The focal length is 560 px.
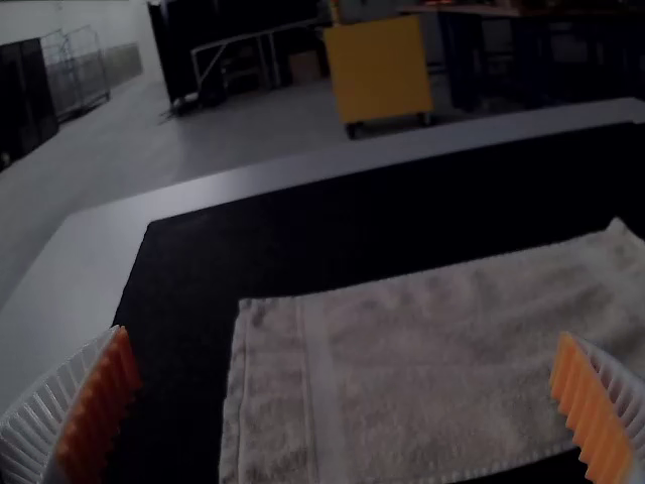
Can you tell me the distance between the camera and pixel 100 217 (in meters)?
0.979

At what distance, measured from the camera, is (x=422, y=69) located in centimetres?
375.1

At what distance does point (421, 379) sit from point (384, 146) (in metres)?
0.670

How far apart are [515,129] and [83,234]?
82.7 centimetres

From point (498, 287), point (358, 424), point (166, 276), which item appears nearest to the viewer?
point (358, 424)

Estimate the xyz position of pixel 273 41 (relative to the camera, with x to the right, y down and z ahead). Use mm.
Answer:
(-855, -2425, 5973)

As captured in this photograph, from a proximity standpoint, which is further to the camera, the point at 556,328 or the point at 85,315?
the point at 85,315

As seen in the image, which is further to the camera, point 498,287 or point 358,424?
point 498,287

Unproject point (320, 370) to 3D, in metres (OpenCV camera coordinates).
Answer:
(-0.022, 0.097, 0.450)

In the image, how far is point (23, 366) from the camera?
1.735 ft

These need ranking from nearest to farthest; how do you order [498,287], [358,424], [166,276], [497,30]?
[358,424] < [498,287] < [166,276] < [497,30]

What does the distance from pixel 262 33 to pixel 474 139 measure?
5.571m

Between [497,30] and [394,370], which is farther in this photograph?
[497,30]

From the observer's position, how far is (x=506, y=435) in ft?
1.127

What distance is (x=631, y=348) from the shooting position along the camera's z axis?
38.4cm

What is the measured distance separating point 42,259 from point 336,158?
1.870ft

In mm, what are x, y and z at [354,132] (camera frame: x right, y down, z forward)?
(49, -890, 4080)

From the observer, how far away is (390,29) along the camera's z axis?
142.70 inches

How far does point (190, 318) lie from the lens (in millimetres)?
568

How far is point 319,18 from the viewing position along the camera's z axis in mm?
5853

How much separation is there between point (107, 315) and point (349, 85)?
344.5 cm

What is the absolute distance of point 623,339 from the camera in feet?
1.297

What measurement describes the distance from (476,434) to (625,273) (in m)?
0.250
